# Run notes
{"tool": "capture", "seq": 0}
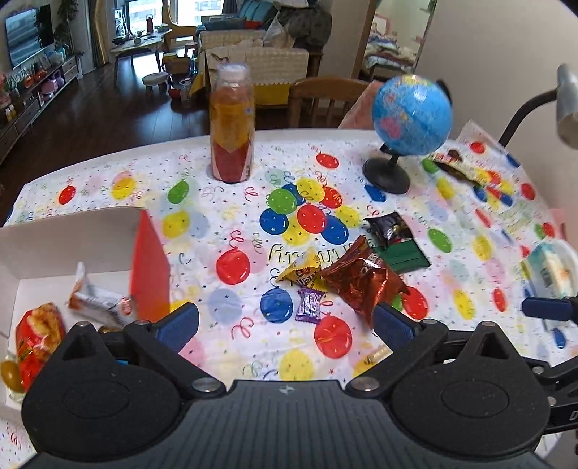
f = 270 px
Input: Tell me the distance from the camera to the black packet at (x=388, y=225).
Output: Around 36.7cm.
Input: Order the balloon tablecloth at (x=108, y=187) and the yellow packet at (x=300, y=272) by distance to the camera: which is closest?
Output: The yellow packet.
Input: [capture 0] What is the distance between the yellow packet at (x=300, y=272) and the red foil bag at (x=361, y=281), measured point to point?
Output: Around 7.2cm.
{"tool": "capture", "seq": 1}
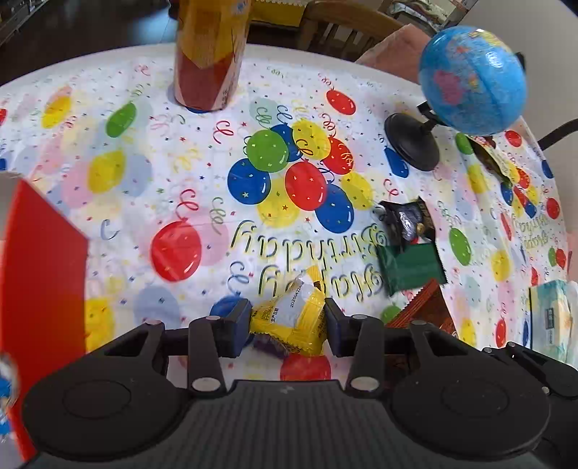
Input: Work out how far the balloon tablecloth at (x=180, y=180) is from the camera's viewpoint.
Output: Around 22.8cm.
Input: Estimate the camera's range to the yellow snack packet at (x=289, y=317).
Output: Around 14.0cm.
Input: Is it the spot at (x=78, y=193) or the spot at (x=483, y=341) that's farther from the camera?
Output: The spot at (x=483, y=341).
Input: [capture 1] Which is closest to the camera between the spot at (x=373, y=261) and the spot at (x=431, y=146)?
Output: The spot at (x=373, y=261).
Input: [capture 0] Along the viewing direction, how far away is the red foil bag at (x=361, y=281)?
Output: Around 30.2cm.
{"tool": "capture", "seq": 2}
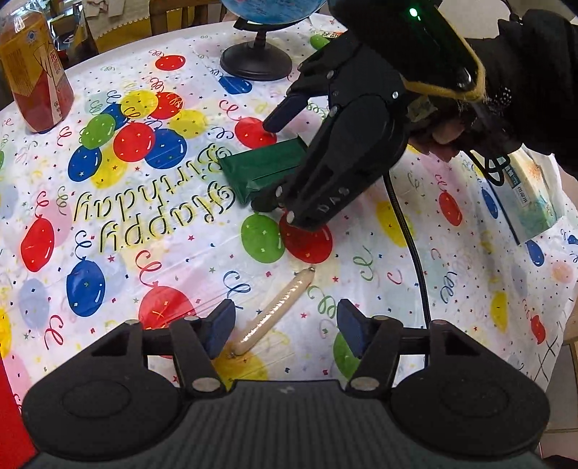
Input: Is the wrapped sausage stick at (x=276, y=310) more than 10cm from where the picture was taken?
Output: Yes.
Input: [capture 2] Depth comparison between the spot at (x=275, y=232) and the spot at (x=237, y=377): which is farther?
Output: The spot at (x=275, y=232).
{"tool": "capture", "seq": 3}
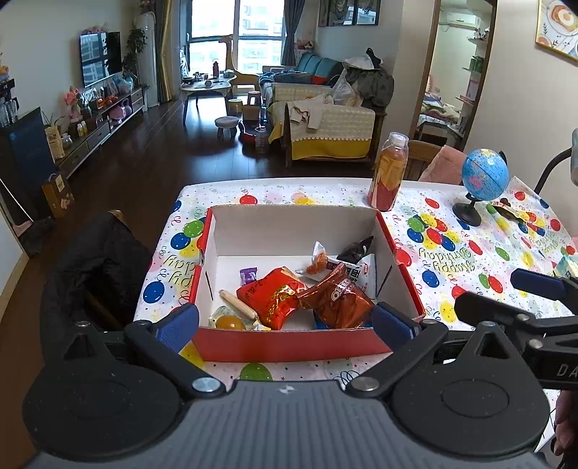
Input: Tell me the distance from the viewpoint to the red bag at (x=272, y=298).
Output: Around 35.7cm.
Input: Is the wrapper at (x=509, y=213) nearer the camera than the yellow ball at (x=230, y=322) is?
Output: No.
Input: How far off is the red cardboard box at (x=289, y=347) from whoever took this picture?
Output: Around 30.3cm.
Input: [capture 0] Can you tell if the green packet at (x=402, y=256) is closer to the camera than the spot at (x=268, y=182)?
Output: Yes.
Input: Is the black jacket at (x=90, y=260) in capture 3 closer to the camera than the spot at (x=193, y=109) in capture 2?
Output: No.
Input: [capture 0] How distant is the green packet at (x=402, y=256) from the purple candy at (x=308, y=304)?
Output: Around 15.9cm.
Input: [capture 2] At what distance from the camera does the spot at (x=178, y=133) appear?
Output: Around 23.6cm.
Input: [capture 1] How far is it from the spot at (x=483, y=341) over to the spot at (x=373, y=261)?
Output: Around 21.0cm.
